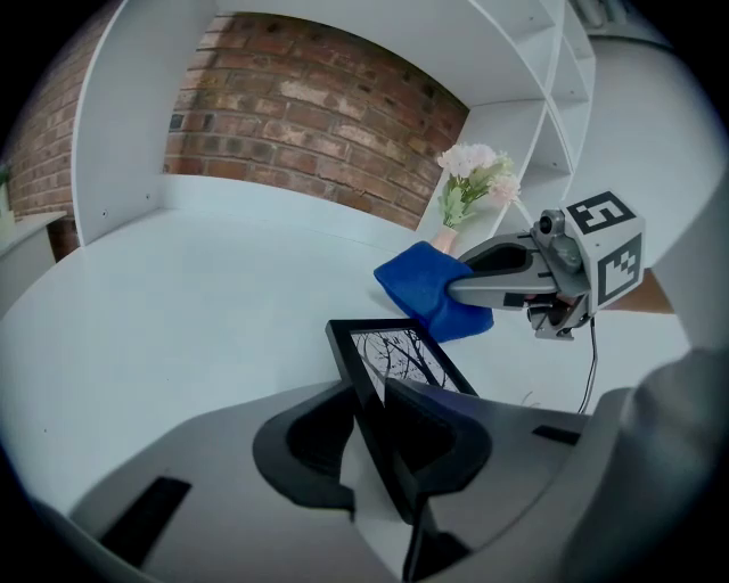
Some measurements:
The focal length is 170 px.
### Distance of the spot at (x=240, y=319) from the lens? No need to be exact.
approximately 13 centimetres

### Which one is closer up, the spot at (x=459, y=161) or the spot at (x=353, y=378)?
the spot at (x=353, y=378)

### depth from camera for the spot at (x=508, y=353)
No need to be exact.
approximately 25 centimetres

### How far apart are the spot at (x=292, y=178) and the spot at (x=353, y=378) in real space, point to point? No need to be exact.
approximately 48 centimetres

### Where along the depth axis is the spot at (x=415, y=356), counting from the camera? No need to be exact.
approximately 16 centimetres

